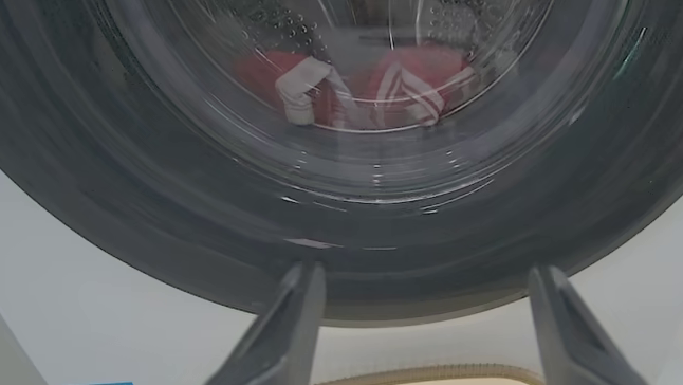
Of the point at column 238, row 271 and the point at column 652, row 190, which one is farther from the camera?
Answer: The point at column 238, row 271
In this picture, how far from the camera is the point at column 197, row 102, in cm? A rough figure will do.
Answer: About 35 cm
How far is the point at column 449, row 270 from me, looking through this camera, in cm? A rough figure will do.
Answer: About 35 cm
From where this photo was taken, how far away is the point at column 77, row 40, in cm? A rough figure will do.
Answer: About 31 cm
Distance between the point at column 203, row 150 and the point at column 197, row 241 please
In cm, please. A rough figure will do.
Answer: About 6 cm
